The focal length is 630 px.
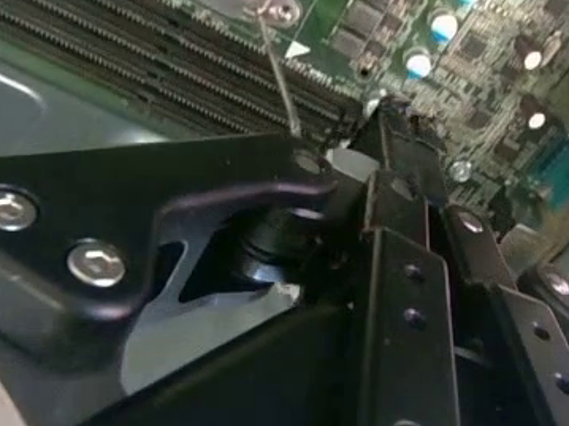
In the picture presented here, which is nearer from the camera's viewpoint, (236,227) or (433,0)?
(236,227)

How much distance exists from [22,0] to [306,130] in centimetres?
10.0

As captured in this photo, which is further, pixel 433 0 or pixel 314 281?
pixel 433 0

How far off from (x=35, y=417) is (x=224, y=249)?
47 mm

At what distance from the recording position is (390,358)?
0.239ft

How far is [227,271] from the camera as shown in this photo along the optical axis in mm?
109

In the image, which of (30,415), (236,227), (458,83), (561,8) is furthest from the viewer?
(458,83)

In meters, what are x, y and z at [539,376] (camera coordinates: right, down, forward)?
(0.033, 0.021, 0.079)

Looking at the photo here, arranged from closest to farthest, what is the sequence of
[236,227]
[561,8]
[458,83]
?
1. [236,227]
2. [561,8]
3. [458,83]

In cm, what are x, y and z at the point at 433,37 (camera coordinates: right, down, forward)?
(4.6, -5.4, 18.8)

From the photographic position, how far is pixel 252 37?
0.20 meters

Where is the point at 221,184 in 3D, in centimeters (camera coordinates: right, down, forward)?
(-0.9, -0.4, 9.5)

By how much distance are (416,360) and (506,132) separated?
0.16 meters

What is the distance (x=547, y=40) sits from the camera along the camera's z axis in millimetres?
190

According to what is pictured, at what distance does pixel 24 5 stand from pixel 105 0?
0.087 feet

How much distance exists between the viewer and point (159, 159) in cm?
9.4

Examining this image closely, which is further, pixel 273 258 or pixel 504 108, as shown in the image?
pixel 504 108

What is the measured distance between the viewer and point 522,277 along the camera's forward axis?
0.371ft

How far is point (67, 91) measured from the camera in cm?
22.4

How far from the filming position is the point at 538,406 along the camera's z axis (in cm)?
7.5

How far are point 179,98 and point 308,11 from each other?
0.180 ft

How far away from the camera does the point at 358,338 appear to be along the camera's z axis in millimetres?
78

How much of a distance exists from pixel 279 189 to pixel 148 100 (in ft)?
0.44
